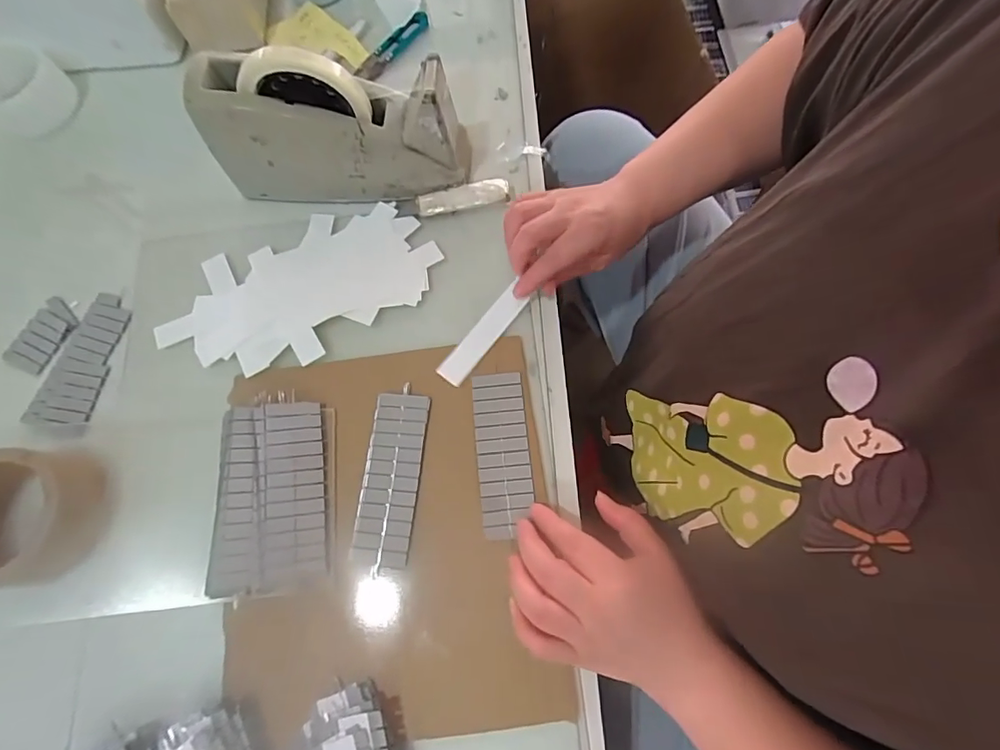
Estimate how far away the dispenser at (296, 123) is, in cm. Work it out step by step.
Endpoints: (192, 121), (458, 121)
True size: about 22.4 cm
Apparent size = 458 - 192 = 266 px
Focal length: about 490 px
Depth = focal length * true size / apparent size = 490 * 22.4 / 266 = 41.3 cm
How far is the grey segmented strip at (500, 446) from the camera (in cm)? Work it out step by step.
Endpoints: (495, 374), (512, 538)
True size: about 12.7 cm
Apparent size = sqrt((512 - 495)^2 + (538 - 374)^2) = 165 px
Depth = focal length * true size / apparent size = 490 * 12.7 / 165 = 37.7 cm
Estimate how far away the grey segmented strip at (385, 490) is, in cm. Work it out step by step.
Endpoints: (406, 385), (376, 573)
True size: about 14.4 cm
Apparent size = sqrt((406 - 376)^2 + (573 - 385)^2) = 190 px
Depth = focal length * true size / apparent size = 490 * 14.4 / 190 = 37.1 cm
